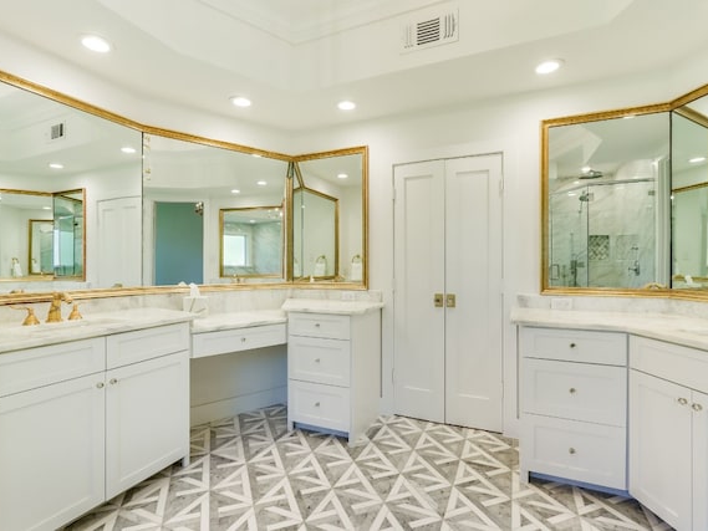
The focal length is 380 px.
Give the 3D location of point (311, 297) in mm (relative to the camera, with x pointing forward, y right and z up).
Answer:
(3369, -373, -284)

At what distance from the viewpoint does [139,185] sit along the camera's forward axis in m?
2.59

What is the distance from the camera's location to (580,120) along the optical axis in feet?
8.38

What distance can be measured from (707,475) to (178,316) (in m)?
2.58

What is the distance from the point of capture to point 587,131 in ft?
8.36

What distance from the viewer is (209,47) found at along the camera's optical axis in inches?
88.3

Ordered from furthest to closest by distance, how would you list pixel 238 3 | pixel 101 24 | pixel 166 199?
pixel 166 199 → pixel 238 3 → pixel 101 24

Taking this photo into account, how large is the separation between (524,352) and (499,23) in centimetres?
181

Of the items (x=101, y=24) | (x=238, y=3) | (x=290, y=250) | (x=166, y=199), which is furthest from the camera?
(x=290, y=250)

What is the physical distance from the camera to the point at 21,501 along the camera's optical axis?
1.50 metres

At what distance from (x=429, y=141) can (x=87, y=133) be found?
2.31 metres

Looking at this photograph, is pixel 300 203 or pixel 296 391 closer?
pixel 296 391

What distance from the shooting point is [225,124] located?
3.07 meters

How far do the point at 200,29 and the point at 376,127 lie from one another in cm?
144

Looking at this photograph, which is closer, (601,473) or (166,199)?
(601,473)

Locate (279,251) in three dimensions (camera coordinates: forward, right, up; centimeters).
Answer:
(334, -65, 12)

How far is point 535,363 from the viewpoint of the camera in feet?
6.89

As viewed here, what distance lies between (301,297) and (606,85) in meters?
2.70

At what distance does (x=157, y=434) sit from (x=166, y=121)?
82.0 inches

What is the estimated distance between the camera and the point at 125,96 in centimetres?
250

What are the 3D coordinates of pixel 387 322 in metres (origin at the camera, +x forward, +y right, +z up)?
(3.10, 0.27, -0.46)

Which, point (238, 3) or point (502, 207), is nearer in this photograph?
point (238, 3)

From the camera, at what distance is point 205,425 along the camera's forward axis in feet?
9.59
